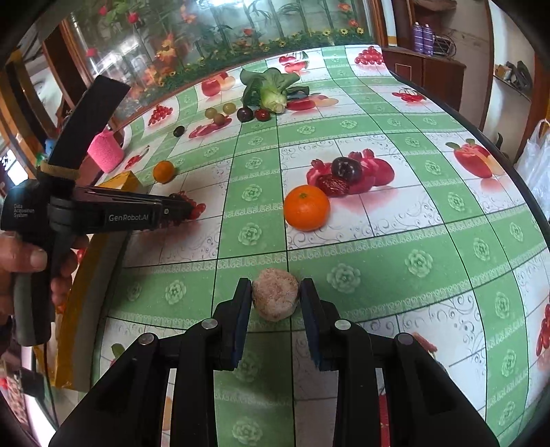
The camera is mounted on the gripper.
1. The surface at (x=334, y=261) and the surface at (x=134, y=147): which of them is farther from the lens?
surface at (x=134, y=147)
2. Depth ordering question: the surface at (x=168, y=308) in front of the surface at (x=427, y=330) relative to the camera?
no
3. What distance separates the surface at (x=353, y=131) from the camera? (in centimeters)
23.1
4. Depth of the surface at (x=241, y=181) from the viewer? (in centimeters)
22.0
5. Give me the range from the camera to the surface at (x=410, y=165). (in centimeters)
17.7
